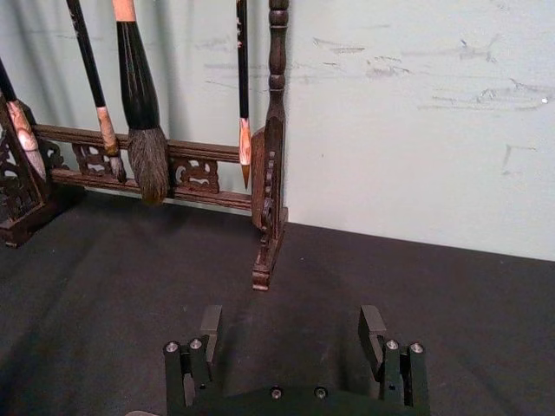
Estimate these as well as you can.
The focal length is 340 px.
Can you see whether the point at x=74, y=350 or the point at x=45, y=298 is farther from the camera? The point at x=45, y=298.
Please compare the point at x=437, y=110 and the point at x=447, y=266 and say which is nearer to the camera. The point at x=437, y=110.
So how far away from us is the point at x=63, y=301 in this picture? ~28.1 cm.
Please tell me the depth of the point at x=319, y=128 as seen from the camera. ~30.7 cm.
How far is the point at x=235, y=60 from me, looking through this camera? ~29.4 cm.
